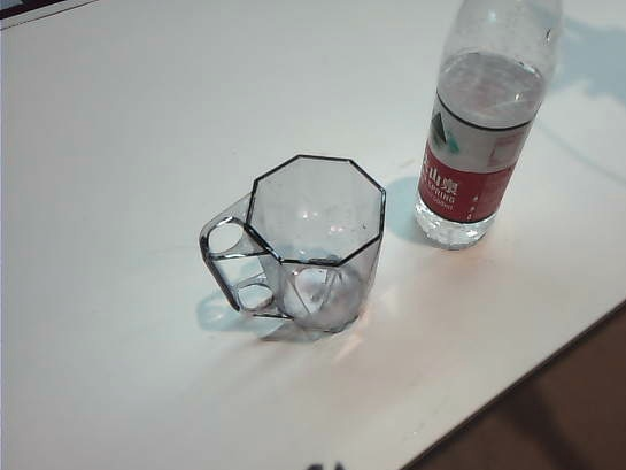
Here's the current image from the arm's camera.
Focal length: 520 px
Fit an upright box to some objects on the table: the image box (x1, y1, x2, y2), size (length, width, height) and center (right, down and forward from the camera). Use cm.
- clear plastic mug: [200, 155, 386, 332]; [13.4, 7.8, 10.1]; [-2.2, 0.8, 35.1] cm

